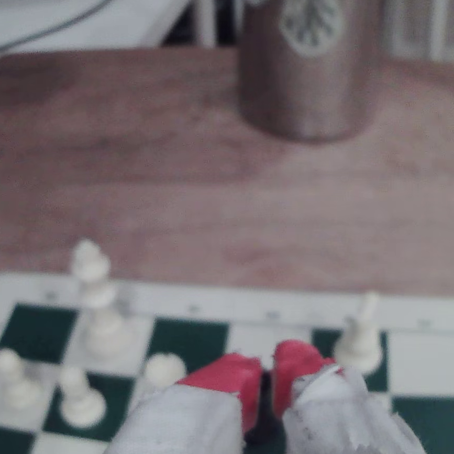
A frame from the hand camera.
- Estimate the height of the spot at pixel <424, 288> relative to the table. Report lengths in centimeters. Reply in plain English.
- Relative to the table, the height of the spot at pixel <424, 288> is 0.0 cm.
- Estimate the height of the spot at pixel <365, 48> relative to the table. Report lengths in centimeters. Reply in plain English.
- The spot at pixel <365, 48> is 6.0 cm above the table.
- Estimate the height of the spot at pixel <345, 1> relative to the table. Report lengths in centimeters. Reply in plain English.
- Relative to the table, the height of the spot at pixel <345, 1> is 9.6 cm.
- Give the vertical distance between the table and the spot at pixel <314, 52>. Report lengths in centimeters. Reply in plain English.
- The spot at pixel <314, 52> is 6.3 cm above the table.
